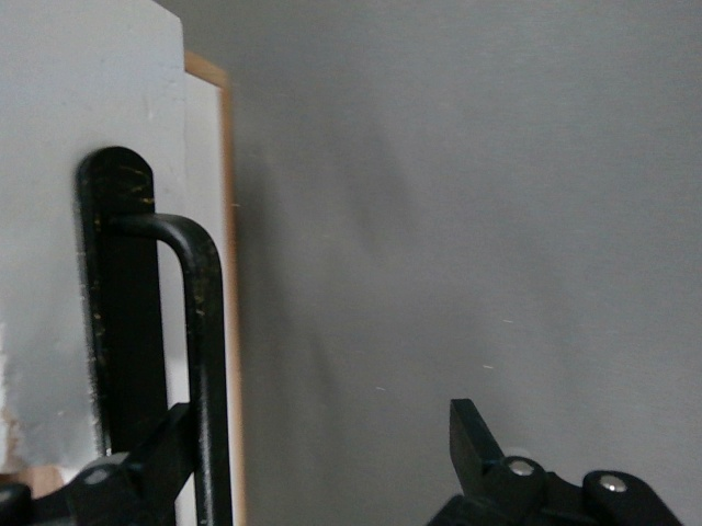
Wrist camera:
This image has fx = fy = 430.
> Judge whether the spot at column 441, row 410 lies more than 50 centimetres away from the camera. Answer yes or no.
No
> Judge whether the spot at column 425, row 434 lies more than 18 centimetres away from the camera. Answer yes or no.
Yes
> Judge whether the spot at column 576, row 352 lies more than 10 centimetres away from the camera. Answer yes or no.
Yes
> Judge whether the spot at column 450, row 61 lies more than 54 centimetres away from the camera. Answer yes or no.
No
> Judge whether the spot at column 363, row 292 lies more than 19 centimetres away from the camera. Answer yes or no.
Yes
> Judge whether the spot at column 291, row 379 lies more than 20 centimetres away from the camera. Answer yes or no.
Yes
